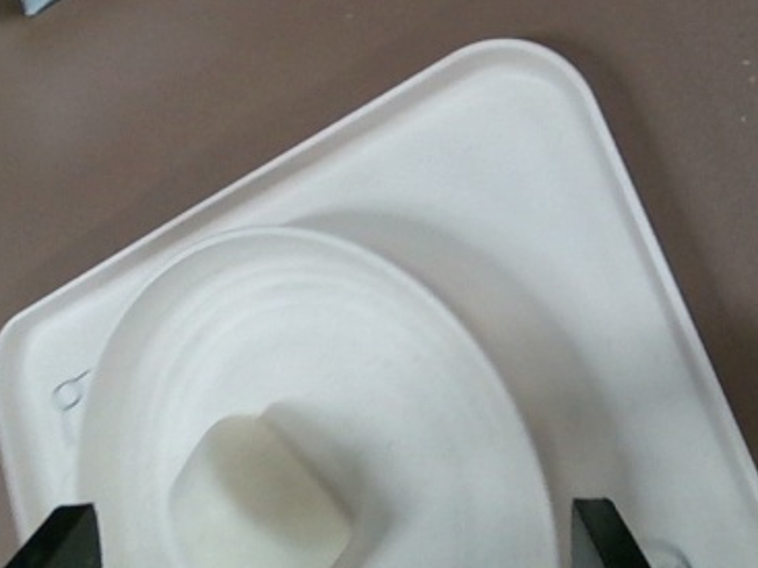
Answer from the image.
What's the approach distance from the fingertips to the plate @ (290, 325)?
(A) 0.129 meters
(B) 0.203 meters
(A)

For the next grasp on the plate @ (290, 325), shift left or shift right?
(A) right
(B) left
(B)

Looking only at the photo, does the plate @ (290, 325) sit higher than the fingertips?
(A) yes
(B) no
(A)

